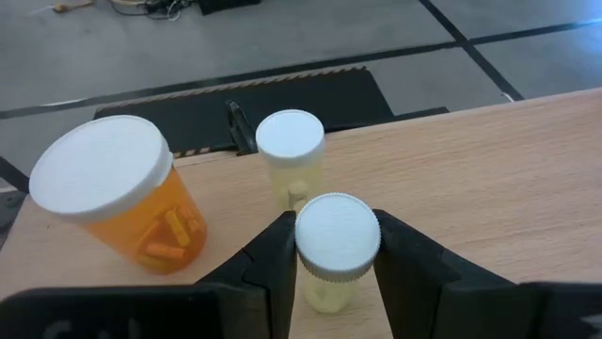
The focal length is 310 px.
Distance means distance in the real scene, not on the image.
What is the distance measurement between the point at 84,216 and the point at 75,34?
9.213ft

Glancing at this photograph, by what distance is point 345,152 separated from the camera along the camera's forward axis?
18.8 cm

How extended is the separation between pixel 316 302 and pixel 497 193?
0.12 metres

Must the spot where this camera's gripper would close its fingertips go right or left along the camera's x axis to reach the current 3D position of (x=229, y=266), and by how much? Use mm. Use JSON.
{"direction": "left", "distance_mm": 27}

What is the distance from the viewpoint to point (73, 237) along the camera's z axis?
16.4 cm

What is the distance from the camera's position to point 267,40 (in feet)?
6.59

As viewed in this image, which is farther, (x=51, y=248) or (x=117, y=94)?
(x=117, y=94)

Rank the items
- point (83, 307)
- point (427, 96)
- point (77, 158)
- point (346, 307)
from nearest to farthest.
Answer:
point (83, 307), point (77, 158), point (346, 307), point (427, 96)

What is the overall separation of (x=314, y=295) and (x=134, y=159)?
0.294 ft

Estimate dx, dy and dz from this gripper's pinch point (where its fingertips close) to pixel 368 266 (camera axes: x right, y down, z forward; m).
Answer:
(0.008, 0.007, -0.024)

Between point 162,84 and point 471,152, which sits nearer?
point 471,152

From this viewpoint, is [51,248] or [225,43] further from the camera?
[225,43]

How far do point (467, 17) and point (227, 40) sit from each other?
5.353 ft

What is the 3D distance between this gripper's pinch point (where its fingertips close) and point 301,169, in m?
0.03

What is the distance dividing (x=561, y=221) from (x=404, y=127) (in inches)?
3.81

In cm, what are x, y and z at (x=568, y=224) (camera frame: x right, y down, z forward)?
(13.5, 2.7, 15.4)

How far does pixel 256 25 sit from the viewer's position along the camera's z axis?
6.996 ft

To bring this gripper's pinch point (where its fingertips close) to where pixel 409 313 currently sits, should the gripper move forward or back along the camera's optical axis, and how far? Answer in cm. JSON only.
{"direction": "back", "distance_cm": 3.7}

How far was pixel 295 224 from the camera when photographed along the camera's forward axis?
0.09 m

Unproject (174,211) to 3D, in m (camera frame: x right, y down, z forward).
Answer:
(-0.054, 0.016, 0.126)

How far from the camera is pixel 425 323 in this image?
0.07 meters

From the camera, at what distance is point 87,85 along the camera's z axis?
1805 mm

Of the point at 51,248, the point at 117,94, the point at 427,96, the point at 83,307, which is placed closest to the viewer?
the point at 83,307

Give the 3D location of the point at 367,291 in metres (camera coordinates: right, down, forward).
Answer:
(0.028, 0.054, 0.137)

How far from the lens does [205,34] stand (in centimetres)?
209.8

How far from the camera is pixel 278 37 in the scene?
2025 millimetres
